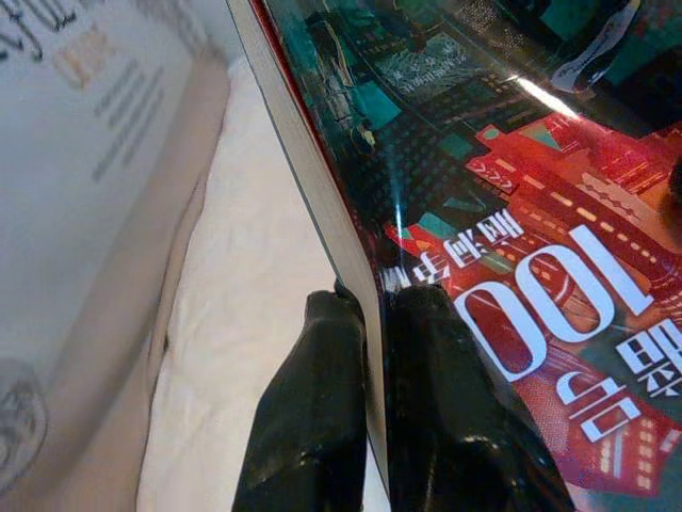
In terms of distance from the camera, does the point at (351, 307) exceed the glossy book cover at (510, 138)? no
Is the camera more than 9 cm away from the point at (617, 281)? yes
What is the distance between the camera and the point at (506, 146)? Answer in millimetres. 141
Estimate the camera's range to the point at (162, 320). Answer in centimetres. 43.8
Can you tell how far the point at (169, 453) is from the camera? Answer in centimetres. 34.1
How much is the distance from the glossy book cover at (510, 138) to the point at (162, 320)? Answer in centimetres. 39.3
